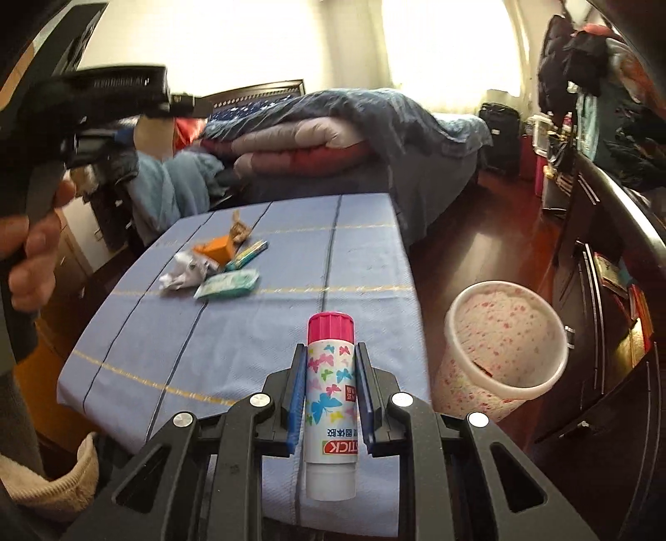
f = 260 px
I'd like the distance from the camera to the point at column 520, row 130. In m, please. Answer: 1.628 m
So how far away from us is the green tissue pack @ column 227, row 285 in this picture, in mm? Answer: 330 mm
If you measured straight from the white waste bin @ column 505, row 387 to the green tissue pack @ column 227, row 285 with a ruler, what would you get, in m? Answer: 0.394 m
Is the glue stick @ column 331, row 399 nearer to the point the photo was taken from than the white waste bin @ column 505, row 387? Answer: Yes
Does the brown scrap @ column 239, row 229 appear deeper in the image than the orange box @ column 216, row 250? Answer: Yes
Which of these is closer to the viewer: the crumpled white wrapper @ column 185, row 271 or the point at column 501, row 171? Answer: The crumpled white wrapper @ column 185, row 271
